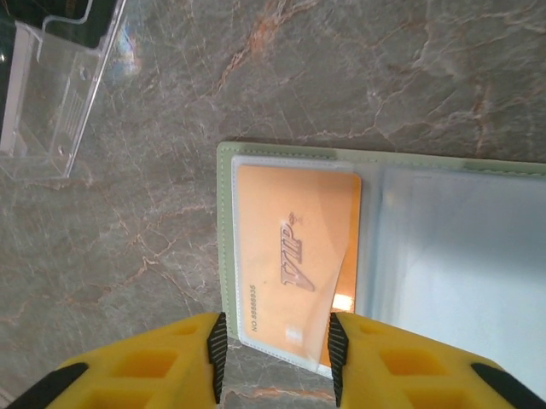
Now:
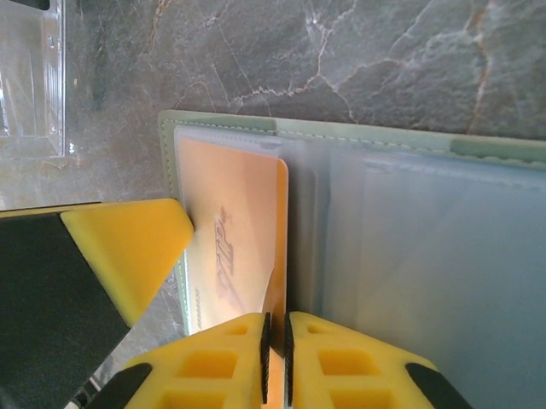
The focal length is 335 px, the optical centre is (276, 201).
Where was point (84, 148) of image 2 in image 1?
[103, 170]
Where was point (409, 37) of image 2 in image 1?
[438, 111]
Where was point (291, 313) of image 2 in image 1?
moved
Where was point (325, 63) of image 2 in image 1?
[380, 120]
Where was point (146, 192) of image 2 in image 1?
[184, 209]
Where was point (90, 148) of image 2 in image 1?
[111, 170]
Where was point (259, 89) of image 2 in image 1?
[323, 131]
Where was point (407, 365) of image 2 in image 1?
on the gripper
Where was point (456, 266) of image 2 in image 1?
[467, 242]
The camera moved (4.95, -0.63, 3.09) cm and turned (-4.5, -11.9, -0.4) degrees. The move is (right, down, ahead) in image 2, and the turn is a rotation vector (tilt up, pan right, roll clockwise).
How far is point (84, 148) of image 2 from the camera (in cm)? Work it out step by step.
Same point in image 1: (103, 170)
Lens distortion: small
Without the rotation = (103, 170) rotated by (4.5, 11.9, 0.4) degrees = (183, 146)
Parallax in x = 183 - 84 = 99 px
Pixels from centre = 183 - 276 = -93 px
Depth = (focal length * move right - pixels from centre * move ahead) / parallax = (335 * 4.95 - (-93) * 3.09) / 99 = (1658.25 - (-287.37)) / 99 = 1945.62 / 99 = 19.7 cm
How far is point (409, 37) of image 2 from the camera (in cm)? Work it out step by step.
Same point in image 1: (438, 111)
Lens distortion: small
Without the rotation = (438, 111) rotated by (4.5, 11.9, 0.4) degrees = (542, 69)
Parallax in x = 542 - 409 = 133 px
Pixels from centre = 542 - 276 = 266 px
Depth = (focal length * move right - pixels from centre * move ahead) / parallax = (335 * 4.95 - 266 * 3.09) / 133 = (1658.25 - 821.94) / 133 = 836.31 / 133 = 6.3 cm
